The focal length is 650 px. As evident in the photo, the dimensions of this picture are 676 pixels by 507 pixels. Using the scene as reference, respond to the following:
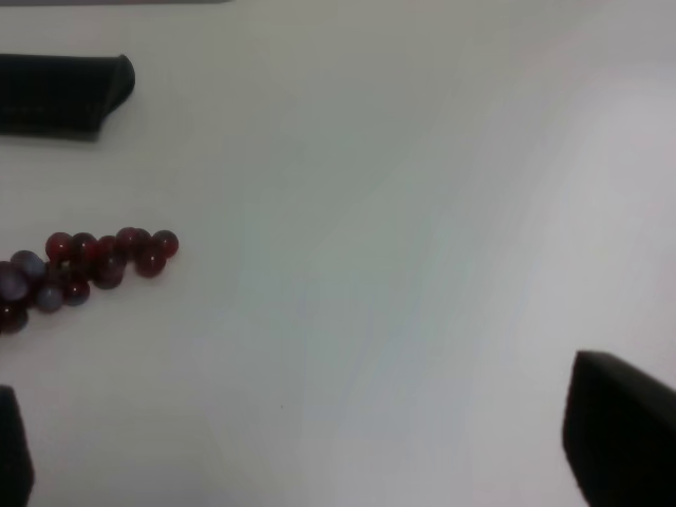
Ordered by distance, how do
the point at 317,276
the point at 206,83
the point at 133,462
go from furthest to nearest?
the point at 206,83 → the point at 317,276 → the point at 133,462

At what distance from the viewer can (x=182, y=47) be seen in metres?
0.56

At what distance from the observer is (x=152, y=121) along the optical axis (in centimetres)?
51.2

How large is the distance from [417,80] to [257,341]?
26.2 cm

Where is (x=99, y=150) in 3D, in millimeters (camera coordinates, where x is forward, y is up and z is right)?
(497, 89, -185)

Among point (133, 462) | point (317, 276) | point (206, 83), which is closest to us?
point (133, 462)

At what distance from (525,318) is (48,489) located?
0.29 metres

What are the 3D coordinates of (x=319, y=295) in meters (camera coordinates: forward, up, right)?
(0.420, -0.018, -0.016)

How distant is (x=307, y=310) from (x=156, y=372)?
3.90 inches

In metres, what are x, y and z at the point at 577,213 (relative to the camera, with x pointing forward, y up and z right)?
(0.451, 0.037, 0.161)

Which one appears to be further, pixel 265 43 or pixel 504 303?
pixel 265 43

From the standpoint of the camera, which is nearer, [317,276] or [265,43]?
[317,276]

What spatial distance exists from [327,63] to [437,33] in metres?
0.10

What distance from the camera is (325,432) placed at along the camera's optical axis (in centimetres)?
37.0

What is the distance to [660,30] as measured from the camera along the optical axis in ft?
1.83

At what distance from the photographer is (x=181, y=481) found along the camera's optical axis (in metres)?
0.36

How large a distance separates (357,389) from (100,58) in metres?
0.32

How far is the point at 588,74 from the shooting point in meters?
0.53

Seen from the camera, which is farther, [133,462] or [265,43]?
[265,43]

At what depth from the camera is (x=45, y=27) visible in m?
0.58

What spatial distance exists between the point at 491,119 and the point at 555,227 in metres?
0.11

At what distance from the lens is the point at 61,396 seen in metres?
0.39

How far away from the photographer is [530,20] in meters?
0.57
